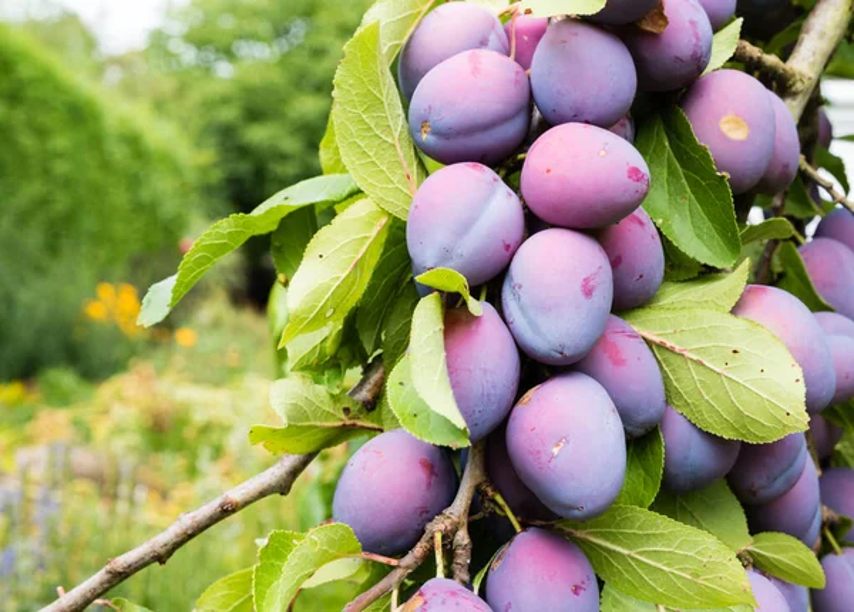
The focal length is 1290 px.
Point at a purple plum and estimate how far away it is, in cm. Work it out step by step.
Position in the image: (557, 295)
Endpoints: (550, 365), (565, 229)
Size in the image = sqrt((565 - 550)**2 + (365 - 229)**2) = 137 px
True size ~ 4.4 cm
Depth = focal length * true size / size in the image = 1290 * 4.4 / 137 = 41.4 cm
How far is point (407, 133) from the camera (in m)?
0.465
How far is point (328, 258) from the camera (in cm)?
44.6
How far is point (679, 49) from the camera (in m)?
0.461
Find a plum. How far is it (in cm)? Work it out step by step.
Position in the image: (568, 446)
Endpoints: (551, 379), (588, 517)
Size in the image = sqrt((588 - 551)**2 + (517 - 379)**2) = 143 px
True size ~ 4.5 cm
Depth = focal length * true size / size in the image = 1290 * 4.5 / 143 = 40.6 cm
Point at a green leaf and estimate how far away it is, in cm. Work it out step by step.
Position in the image: (235, 236)
Endpoints: (138, 319), (338, 174)
Size in the image = sqrt((338 - 138)**2 + (319 - 174)**2) = 247 px
True size ~ 9.4 cm
Depth = focal length * true size / size in the image = 1290 * 9.4 / 247 = 49.1 cm
